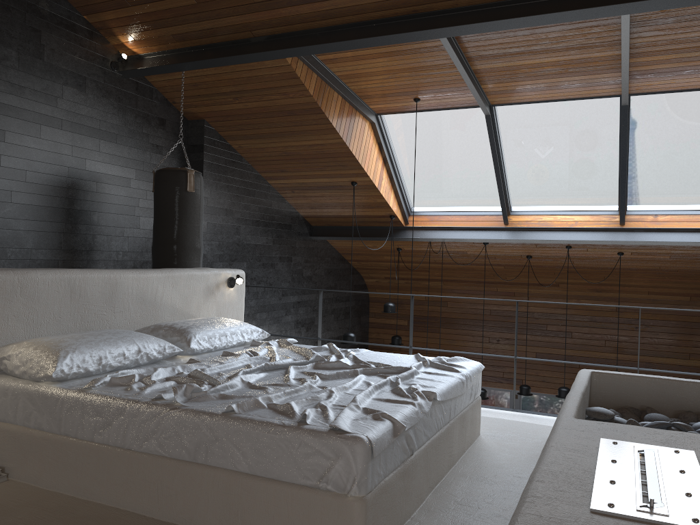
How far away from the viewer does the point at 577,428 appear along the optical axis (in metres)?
2.35

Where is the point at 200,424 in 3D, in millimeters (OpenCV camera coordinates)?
(-552, 605, 2242)

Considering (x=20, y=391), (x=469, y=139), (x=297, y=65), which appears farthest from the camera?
(x=469, y=139)

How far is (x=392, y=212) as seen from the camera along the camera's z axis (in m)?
7.66

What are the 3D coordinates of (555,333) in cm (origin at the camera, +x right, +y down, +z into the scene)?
(315, 110, 930)

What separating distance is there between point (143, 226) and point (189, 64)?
5.33ft

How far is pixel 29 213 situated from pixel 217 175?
2.22 metres

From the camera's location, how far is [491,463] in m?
3.06

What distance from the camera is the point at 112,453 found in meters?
2.41

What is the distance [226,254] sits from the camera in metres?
6.76

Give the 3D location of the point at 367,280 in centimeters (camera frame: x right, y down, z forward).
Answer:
(30, 33, 1033)

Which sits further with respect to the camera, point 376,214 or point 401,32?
point 376,214

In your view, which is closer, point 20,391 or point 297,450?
point 297,450

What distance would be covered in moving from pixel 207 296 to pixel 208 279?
0.12 m

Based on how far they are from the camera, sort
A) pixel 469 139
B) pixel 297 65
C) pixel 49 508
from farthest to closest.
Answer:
pixel 469 139
pixel 297 65
pixel 49 508

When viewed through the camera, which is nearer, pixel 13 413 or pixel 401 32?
pixel 13 413

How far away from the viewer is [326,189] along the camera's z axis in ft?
24.3

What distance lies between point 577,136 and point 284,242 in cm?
374

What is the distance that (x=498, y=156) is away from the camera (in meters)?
6.86

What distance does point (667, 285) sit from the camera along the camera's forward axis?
325 inches

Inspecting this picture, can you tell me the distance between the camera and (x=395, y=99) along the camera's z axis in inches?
253

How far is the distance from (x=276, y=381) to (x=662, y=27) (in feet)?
13.0

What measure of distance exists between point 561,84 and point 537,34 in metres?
1.04
